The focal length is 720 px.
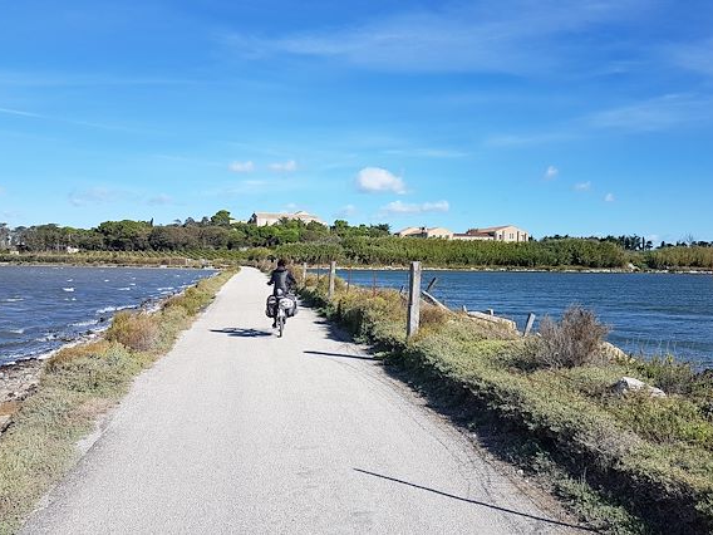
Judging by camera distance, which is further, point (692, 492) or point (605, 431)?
point (605, 431)

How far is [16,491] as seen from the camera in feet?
19.3

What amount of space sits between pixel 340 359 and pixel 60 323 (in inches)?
865

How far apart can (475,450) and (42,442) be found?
4467 mm

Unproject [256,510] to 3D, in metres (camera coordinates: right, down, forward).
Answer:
(-0.78, 1.90, 5.65)

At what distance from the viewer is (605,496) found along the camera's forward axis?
590 cm

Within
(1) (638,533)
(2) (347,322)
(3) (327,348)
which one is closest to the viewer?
(1) (638,533)

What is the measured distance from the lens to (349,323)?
19.7m

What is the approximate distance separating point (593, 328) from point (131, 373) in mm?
7486

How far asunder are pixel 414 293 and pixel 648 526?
31.5 feet

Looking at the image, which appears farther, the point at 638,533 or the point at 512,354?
the point at 512,354

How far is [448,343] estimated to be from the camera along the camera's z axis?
13.0m

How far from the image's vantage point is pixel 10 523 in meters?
5.28

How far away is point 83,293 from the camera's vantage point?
184 feet

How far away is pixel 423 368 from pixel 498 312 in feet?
103

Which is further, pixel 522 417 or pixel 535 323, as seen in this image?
pixel 535 323

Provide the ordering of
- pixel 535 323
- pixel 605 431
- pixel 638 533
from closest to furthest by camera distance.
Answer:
1. pixel 638 533
2. pixel 605 431
3. pixel 535 323

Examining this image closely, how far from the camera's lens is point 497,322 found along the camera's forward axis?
21.6m

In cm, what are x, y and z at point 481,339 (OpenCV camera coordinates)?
(255, 148, 1483)

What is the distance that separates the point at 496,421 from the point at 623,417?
145 centimetres

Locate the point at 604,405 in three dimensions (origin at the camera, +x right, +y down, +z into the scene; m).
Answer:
(2.82, 1.57, 8.28)

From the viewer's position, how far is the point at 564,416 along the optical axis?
7295mm

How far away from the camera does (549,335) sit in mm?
11365
